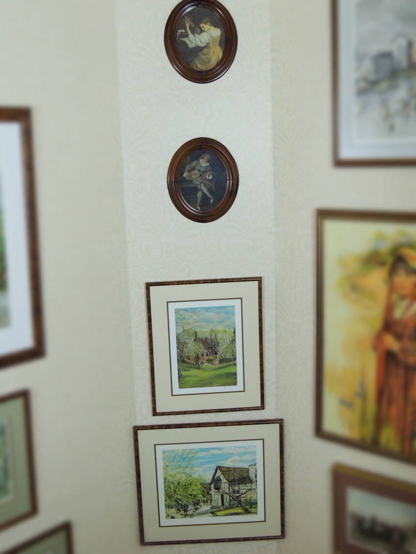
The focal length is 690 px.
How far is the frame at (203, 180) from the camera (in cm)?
204.9
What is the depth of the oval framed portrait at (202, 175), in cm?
204.9
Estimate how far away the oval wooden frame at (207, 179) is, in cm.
204.9
